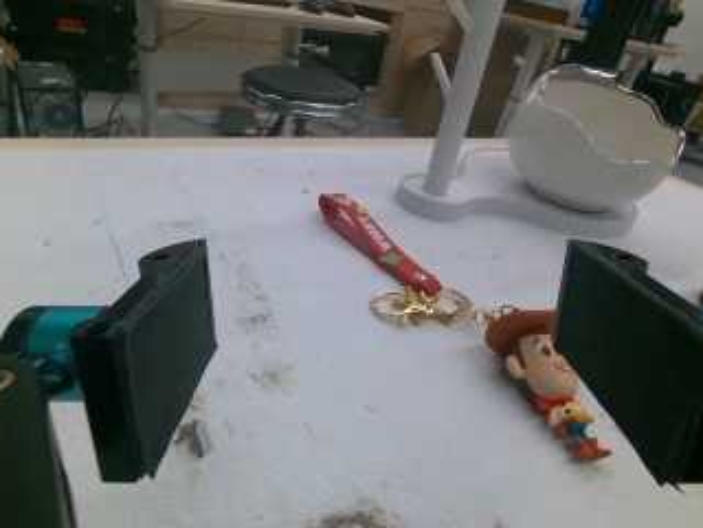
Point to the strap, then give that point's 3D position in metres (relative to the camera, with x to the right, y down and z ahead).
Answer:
(376, 245), at (0.016, -0.012, 0.305)

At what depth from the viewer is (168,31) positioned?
5.450ft

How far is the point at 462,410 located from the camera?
21.2 cm

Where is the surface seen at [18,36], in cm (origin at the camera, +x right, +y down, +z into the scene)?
(-150.9, -103.1, 211.7)

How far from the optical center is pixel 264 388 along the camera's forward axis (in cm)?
20.1

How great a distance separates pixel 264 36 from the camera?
1.826m

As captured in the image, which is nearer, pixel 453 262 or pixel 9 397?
pixel 9 397

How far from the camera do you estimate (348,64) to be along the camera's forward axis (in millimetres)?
2799

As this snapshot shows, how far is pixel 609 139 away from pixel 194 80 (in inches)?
66.43

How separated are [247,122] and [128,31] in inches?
27.86

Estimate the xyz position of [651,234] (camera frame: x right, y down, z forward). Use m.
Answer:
(0.276, -0.027, 0.441)

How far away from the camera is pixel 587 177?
37.6cm

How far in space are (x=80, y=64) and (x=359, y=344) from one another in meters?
2.592

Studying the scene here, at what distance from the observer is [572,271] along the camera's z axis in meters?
0.101

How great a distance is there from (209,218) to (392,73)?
108.22 inches

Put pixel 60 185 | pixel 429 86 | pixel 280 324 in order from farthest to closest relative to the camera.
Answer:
pixel 429 86 → pixel 60 185 → pixel 280 324

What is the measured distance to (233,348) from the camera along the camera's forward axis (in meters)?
0.216

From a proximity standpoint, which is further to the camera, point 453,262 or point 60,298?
point 453,262
